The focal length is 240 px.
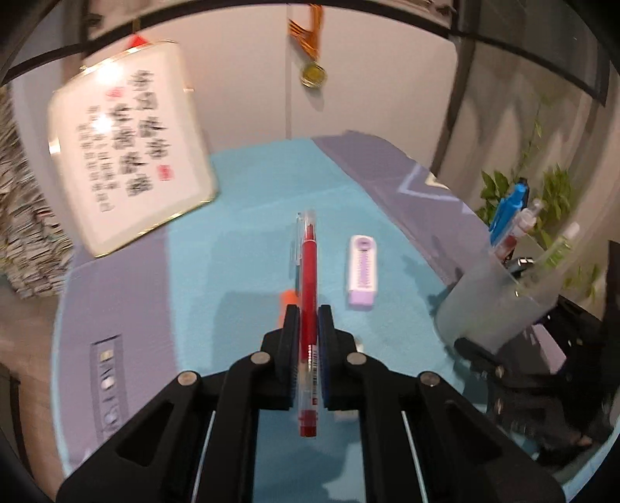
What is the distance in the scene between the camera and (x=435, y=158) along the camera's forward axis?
2.533 ft

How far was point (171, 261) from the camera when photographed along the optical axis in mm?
216

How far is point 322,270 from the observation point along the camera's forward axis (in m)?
0.218

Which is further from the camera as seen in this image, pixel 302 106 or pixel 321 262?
pixel 302 106

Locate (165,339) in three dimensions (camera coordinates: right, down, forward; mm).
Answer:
(-122, 73, 163)

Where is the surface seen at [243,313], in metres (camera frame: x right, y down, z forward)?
(-0.056, 0.050, 0.187)

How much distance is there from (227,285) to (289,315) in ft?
0.375

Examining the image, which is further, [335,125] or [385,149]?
[335,125]

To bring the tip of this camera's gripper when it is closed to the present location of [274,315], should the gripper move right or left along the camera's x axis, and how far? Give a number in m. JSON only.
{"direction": "left", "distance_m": 0.029}

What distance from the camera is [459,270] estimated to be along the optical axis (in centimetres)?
22.4

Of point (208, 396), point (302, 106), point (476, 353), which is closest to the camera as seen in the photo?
point (208, 396)

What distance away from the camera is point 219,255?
225 mm

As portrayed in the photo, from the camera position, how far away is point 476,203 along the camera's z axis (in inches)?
28.80

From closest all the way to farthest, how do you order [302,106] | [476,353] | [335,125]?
[476,353] < [302,106] < [335,125]

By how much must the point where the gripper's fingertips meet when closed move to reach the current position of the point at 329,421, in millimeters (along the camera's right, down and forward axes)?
(13, 80, 1)

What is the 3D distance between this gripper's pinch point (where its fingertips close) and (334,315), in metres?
0.064

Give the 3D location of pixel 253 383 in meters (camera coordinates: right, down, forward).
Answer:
(-0.018, 0.041, 0.065)

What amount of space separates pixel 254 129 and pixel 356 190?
384 mm

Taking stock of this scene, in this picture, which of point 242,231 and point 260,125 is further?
point 260,125

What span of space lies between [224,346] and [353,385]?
0.130 metres

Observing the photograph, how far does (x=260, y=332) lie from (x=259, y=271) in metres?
0.060

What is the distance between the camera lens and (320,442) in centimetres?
12.1

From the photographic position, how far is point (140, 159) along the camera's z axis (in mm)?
208

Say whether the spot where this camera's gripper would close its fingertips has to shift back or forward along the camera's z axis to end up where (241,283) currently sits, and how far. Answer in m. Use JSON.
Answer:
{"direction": "forward", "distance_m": 0.075}

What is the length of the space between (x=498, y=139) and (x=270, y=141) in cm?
69.4

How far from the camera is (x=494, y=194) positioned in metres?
0.427

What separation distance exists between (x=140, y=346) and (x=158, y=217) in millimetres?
156
